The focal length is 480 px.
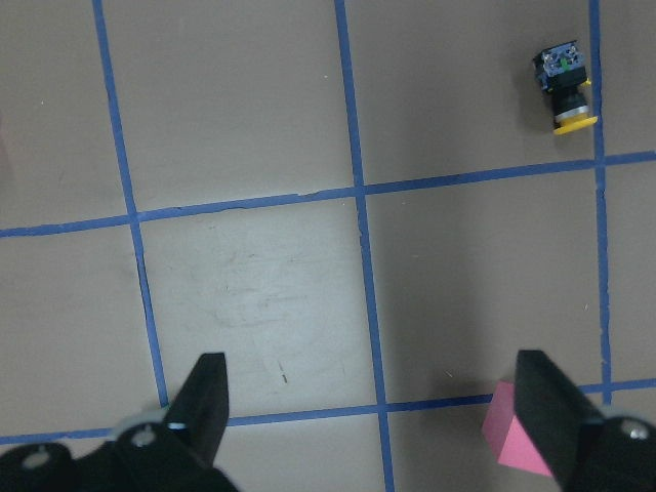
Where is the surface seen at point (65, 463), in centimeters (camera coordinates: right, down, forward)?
(-5.3, 4.3, 9.4)

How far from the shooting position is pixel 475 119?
0.474m

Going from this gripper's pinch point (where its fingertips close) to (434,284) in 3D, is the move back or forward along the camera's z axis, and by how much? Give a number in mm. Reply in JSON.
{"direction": "forward", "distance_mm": 340}

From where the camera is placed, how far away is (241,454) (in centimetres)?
53.6

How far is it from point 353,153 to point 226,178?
13.3cm

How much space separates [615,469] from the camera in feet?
0.271

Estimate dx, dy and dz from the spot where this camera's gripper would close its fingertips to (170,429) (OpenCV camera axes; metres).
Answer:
(-0.048, 0.003, -0.052)

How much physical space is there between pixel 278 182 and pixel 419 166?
0.144m

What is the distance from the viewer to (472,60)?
466 mm

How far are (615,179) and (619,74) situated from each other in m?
0.102

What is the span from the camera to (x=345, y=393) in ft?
1.708

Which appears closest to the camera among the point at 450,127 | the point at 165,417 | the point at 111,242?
the point at 165,417

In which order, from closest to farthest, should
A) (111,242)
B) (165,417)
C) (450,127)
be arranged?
(165,417) < (450,127) < (111,242)

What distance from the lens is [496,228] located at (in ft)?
1.601

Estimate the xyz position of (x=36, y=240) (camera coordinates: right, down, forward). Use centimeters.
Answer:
(-31.9, -0.4, 51.0)

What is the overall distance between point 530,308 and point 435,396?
13.8 centimetres

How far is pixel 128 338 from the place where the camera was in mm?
522

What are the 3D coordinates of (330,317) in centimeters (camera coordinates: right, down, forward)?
(-0.6, 7.7, 50.9)

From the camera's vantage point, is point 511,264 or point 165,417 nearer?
point 165,417

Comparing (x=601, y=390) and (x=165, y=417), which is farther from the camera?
(x=601, y=390)

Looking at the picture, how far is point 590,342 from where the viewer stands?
1.644 ft

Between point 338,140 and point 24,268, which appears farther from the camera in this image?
point 24,268

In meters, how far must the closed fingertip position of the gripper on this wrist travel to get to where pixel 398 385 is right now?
0.380

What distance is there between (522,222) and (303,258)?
22.6cm

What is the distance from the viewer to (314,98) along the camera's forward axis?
18.77 inches

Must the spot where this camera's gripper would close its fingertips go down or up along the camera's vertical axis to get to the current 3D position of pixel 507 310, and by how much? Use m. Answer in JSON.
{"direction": "down", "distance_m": 0.030}

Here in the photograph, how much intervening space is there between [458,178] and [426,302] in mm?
132
